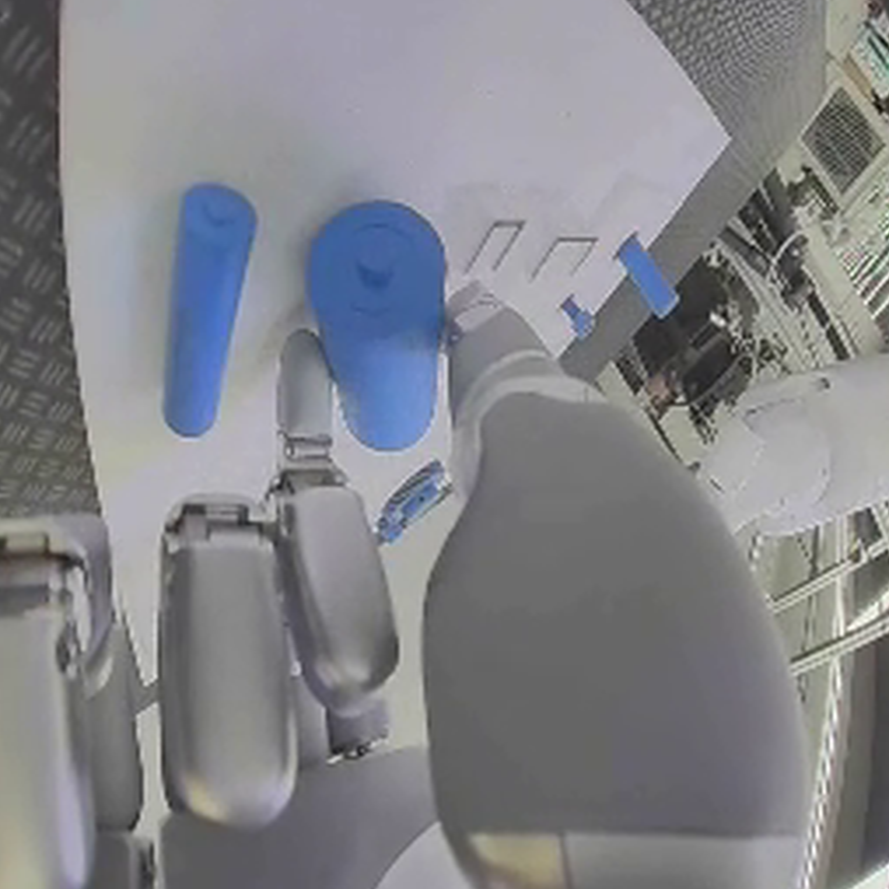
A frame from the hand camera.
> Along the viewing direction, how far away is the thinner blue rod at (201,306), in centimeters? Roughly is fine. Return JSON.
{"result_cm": 8}
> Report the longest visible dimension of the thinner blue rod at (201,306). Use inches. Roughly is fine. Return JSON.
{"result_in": 2}
